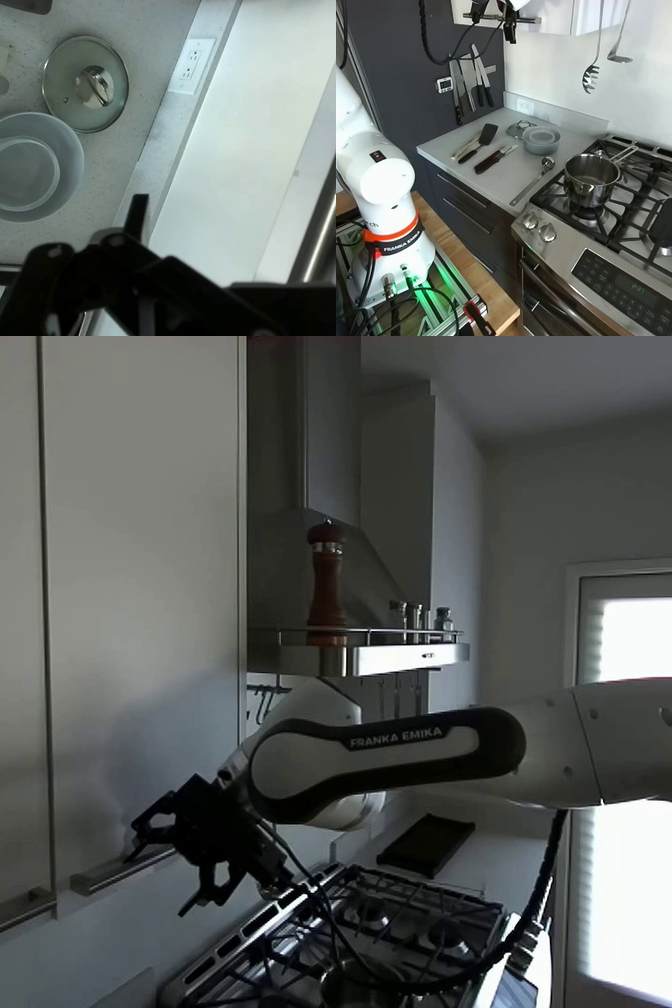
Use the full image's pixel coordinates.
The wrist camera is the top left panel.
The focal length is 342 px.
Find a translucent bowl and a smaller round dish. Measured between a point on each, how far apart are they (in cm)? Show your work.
Translucent bowl: pixel (70, 168), depth ~ 59.2 cm
Smaller round dish: pixel (22, 172), depth ~ 55.1 cm
Offset across the image ~ 6.5 cm
Depth offset = 59.2 - 55.1 = 4.1 cm
Straight-line distance = sqrt(offset across the image**2 + depth offset**2) = sqrt(6.5**2 + 4.1**2) = 7.7 cm
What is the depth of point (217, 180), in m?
0.641
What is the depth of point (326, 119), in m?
0.182
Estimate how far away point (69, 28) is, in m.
0.590
